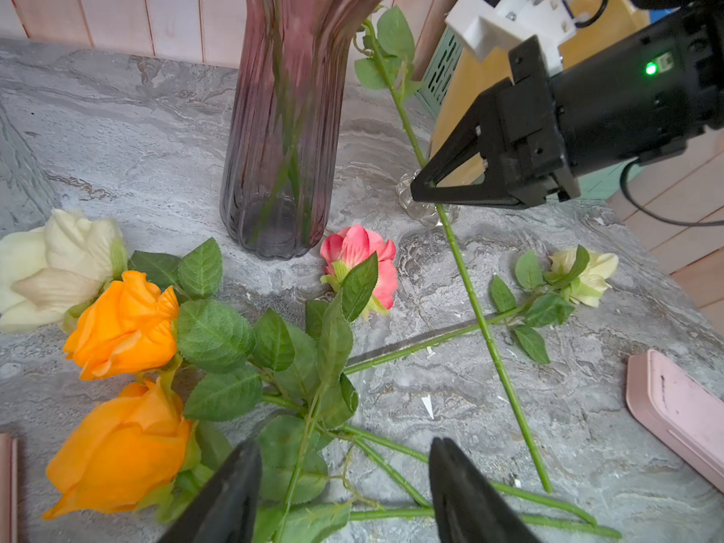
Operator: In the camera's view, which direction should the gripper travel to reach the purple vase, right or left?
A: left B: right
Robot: A: left
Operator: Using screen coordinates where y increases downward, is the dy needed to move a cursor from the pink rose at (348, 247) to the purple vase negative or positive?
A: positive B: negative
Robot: B: negative
